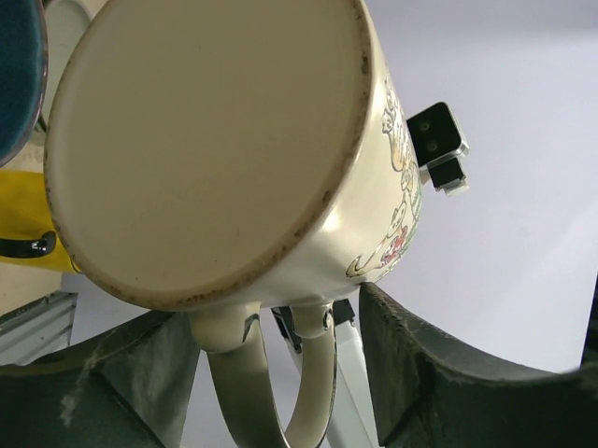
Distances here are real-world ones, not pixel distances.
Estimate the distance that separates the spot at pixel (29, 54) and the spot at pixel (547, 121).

78 cm

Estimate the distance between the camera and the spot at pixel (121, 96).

9 cm

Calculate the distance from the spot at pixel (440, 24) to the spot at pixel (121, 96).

70 cm

